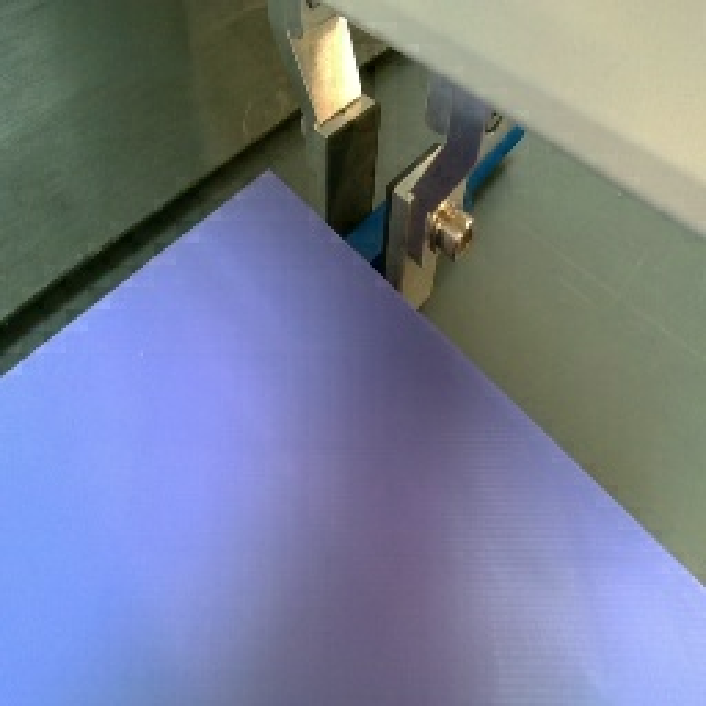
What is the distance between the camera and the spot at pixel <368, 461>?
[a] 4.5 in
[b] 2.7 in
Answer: b
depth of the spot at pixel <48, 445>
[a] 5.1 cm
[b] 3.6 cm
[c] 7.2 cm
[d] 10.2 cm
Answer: c
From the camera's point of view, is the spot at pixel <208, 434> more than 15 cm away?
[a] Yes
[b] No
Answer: b
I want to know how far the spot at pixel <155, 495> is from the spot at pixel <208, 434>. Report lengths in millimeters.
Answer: 11 mm
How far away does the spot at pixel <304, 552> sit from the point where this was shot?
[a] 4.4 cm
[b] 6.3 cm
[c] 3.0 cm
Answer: b
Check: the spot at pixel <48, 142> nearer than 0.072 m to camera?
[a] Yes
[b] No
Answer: b
